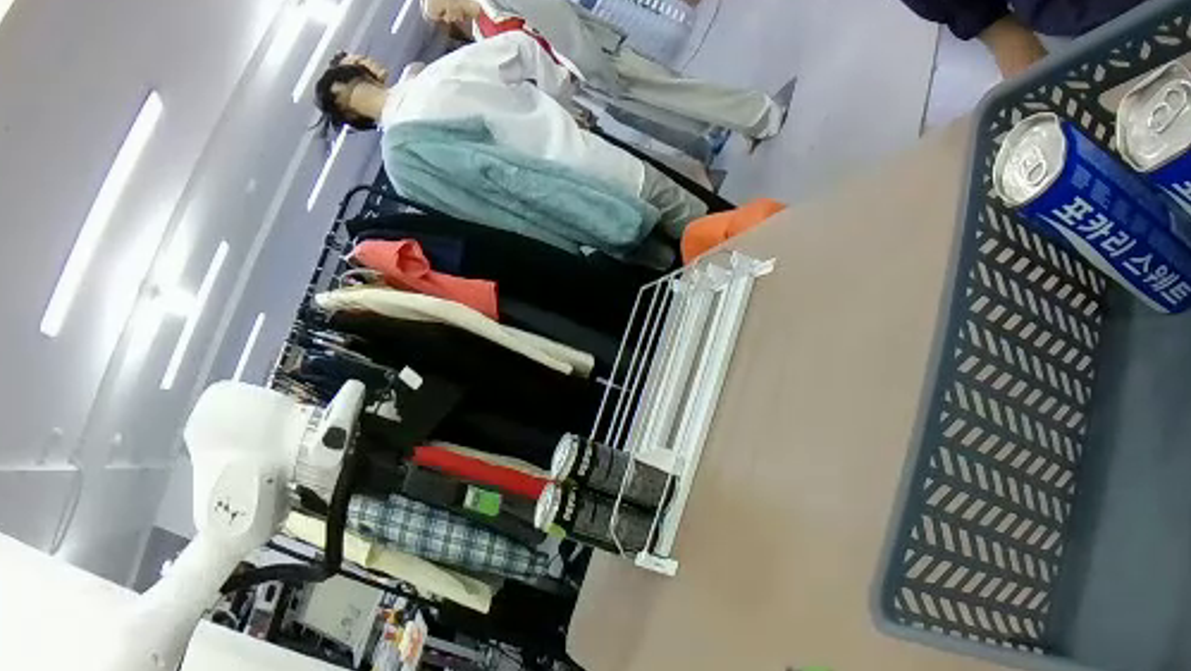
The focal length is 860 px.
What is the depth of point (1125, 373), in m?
0.425
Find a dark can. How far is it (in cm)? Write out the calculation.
Location: (593, 466)
Endpoints: (554, 454), (668, 489)
Span in the image = √((668 - 554)² + (489 - 454)²) = 119 px
Actual span ≈ 13.5 cm
Distance = focal length · actual span / span in the image = 860 · 13.5 / 119 = 97.6 cm
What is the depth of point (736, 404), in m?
0.931
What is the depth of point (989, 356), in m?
0.423
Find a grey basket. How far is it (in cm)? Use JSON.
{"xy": [1118, 514], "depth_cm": 39.8}
